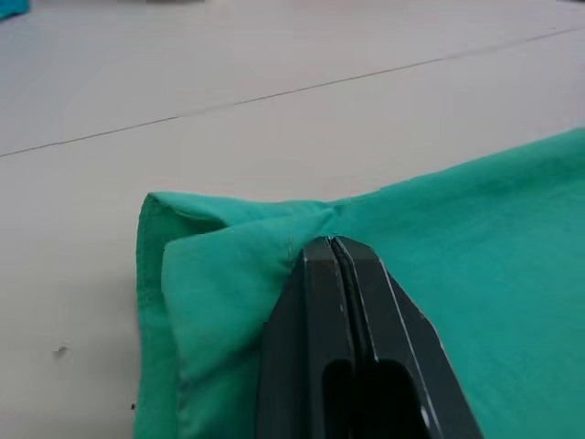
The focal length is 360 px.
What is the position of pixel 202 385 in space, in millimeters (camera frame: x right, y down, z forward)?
(-18, 34, 74)

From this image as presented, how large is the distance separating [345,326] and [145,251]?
6.1cm

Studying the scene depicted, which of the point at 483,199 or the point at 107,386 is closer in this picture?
the point at 107,386

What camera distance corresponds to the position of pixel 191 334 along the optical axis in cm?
7.9

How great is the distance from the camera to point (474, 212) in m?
0.11

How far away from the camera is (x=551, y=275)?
10.2cm

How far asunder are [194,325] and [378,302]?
4.1 centimetres

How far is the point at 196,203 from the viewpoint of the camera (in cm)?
9.8

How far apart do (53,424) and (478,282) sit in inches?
4.39

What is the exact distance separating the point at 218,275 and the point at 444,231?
0.224 feet

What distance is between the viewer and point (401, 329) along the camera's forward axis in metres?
0.06

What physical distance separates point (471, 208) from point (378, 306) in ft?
0.22

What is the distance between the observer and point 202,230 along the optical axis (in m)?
0.10

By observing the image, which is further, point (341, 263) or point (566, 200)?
point (566, 200)

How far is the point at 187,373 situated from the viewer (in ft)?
0.25

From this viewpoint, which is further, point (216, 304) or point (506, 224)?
point (506, 224)

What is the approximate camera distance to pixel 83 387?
0.282ft

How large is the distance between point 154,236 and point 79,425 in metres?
0.05

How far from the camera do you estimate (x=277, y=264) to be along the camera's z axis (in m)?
0.09

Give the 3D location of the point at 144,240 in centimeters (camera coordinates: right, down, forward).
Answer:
(-4.0, 0.6, 9.8)

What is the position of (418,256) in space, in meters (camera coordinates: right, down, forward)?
(0.036, 0.011, 0.102)
